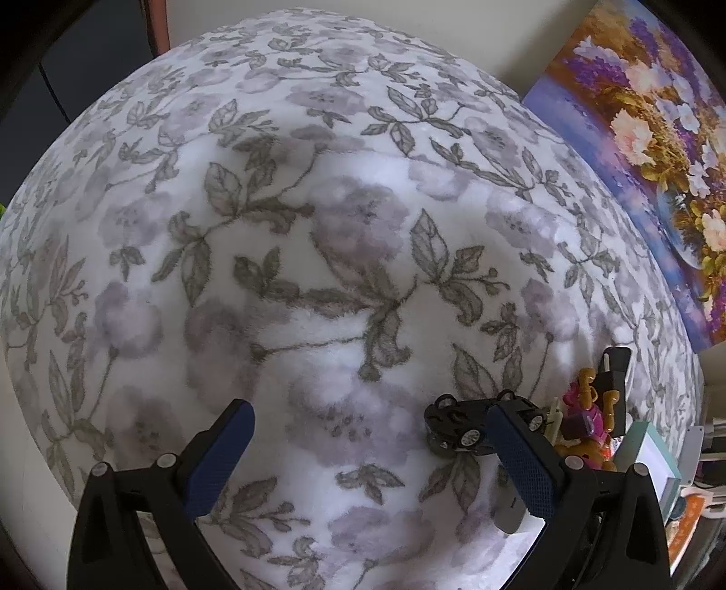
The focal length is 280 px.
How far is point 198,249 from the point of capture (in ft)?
0.472

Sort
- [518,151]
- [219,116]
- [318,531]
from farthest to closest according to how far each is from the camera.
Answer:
[518,151] → [219,116] → [318,531]

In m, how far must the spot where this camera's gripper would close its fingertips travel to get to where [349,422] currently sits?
0.024

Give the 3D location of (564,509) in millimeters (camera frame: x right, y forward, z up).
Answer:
(49, 44, -47)

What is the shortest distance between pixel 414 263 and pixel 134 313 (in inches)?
7.06

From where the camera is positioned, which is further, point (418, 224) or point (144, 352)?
point (418, 224)

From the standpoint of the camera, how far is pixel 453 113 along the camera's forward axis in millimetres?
217

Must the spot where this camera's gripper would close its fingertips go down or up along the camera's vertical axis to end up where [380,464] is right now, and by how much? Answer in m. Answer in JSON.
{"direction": "down", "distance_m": 0.044}

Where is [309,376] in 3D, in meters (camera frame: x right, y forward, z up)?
(-0.030, 0.142, -0.030)

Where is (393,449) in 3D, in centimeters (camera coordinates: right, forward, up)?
(1.4, 14.1, -7.1)

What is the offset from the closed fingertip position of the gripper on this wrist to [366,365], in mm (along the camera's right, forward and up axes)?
(0, 18, 10)

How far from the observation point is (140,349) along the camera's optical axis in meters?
0.124

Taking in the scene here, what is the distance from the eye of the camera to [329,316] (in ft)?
0.494

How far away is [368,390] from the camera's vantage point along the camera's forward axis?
146 mm

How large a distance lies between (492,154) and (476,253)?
123mm

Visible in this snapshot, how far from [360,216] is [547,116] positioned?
34.9 centimetres

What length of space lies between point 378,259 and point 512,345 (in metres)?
0.105

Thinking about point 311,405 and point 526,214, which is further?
point 526,214

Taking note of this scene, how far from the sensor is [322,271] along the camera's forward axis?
15.5cm

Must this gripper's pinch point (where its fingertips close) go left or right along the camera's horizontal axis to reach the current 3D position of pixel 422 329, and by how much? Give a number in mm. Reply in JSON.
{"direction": "right", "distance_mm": 32}

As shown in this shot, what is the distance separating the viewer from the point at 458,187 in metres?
0.178

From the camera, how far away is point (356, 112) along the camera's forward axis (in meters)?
0.192

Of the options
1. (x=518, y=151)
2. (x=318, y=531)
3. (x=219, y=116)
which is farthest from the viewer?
(x=518, y=151)

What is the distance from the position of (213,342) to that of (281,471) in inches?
3.10

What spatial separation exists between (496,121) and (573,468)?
0.327 meters

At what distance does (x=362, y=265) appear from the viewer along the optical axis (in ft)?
0.526

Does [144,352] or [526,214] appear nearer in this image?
[144,352]
